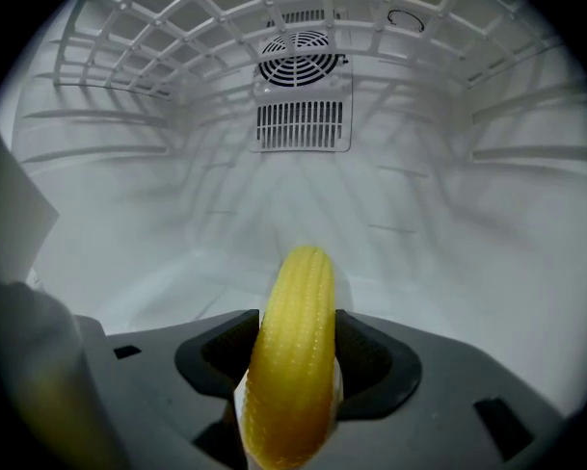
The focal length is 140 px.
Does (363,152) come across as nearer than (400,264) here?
Yes

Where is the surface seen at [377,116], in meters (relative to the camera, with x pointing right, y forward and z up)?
(0.077, 0.102, 0.111)

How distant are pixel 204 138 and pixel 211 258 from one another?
0.531 feet

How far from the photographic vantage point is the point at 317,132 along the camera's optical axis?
0.395 feet

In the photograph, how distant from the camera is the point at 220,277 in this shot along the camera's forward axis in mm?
173

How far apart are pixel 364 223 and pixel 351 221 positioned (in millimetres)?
14

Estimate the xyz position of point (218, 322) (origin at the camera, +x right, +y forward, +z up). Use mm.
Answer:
(-42, 69, -48)

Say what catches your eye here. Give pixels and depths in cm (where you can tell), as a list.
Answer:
- vent (304, 90)
- wire shelf (171, 39)
- corn (296, 326): 8.1 cm

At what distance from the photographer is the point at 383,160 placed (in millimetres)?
115

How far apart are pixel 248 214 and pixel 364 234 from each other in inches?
5.10

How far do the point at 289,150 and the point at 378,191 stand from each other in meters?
0.094

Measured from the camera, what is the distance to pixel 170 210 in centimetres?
16.8

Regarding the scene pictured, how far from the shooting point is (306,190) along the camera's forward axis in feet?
0.463

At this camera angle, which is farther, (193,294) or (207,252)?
(207,252)

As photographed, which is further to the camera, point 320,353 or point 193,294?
point 193,294

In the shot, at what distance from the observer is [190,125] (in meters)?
0.142

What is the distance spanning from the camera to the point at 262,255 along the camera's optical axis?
17.6 cm

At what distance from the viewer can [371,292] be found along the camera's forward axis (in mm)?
151
